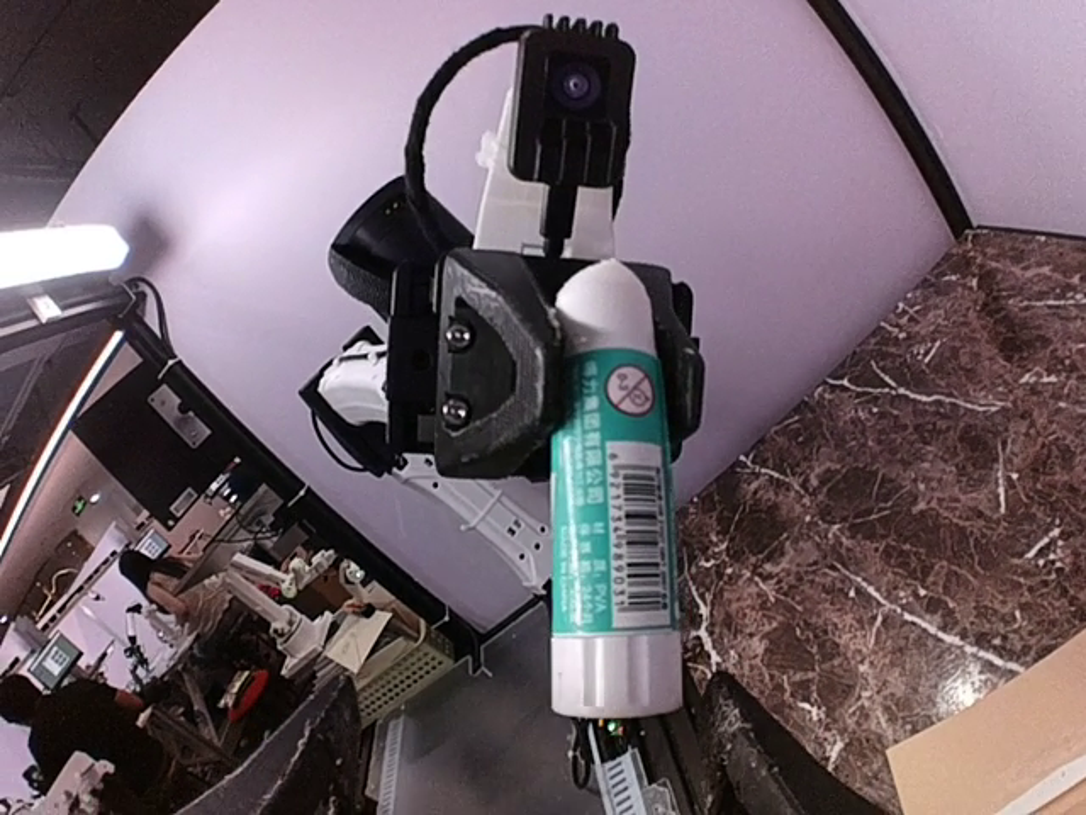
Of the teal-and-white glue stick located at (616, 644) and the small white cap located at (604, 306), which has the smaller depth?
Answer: The teal-and-white glue stick.
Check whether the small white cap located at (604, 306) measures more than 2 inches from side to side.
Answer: No.
